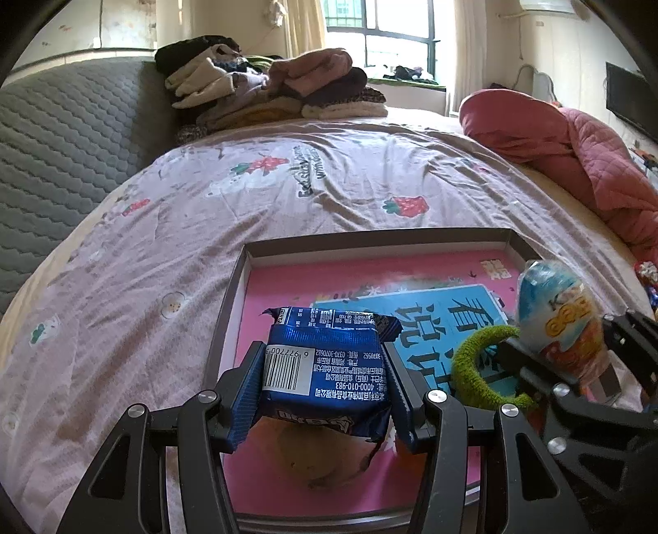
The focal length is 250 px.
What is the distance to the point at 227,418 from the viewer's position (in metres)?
0.068

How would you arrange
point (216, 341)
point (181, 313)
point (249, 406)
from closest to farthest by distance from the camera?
point (249, 406)
point (216, 341)
point (181, 313)

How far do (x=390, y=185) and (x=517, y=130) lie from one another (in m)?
0.566

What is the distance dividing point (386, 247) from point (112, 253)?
38.2cm

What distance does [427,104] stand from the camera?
2114 millimetres

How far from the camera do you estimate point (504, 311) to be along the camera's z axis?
18.8 cm

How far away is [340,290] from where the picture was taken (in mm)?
221

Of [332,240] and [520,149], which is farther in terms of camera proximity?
[520,149]

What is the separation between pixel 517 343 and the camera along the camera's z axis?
97mm

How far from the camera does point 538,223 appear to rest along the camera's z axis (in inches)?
11.62

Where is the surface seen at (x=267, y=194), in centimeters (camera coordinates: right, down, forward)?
(-8.6, -13.2, 36.0)

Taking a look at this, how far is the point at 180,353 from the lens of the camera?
176 mm

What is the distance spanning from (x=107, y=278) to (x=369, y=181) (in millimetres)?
412

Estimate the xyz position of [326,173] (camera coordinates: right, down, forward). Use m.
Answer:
(0.003, -0.185, 0.404)

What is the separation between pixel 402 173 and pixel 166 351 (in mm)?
430

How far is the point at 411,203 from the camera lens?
0.336 m

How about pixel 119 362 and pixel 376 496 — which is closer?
pixel 376 496
